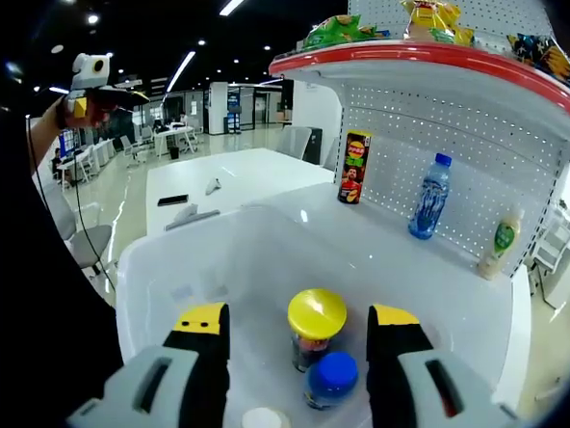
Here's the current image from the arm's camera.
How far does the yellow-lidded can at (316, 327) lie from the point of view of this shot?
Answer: 0.200 metres.
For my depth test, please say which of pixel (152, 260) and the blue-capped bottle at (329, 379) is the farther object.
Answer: Pixel (152, 260).
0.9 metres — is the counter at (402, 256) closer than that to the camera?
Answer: Yep.
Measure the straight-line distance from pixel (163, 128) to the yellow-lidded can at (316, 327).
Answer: 6.598 metres.
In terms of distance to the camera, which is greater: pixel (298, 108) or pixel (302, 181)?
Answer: Pixel (298, 108).
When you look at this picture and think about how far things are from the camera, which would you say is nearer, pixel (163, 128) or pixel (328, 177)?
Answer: Pixel (328, 177).
